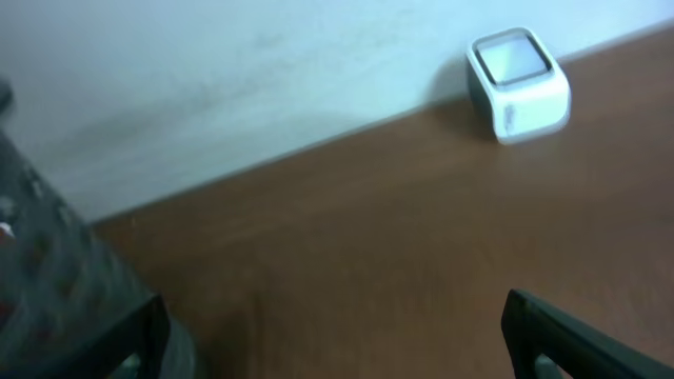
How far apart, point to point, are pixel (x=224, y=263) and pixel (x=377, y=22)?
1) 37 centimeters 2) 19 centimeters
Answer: 1
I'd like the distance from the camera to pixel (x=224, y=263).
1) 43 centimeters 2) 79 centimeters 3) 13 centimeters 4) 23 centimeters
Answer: 1
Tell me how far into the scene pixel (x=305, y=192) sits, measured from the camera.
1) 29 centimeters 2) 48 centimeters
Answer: 2
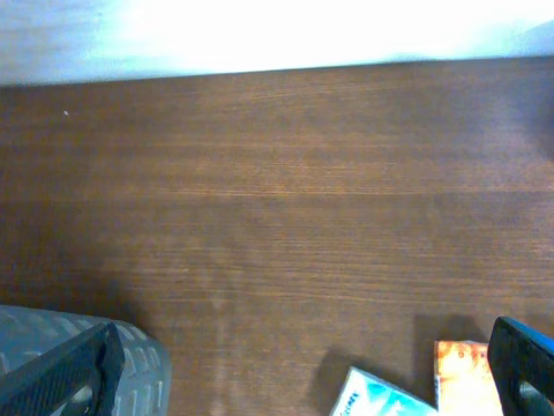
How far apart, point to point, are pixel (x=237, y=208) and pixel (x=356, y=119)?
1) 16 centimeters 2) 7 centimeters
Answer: 1
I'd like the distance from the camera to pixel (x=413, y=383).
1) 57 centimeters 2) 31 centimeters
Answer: 2
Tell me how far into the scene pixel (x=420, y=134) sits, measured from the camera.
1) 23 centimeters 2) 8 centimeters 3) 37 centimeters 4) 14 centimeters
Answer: 3
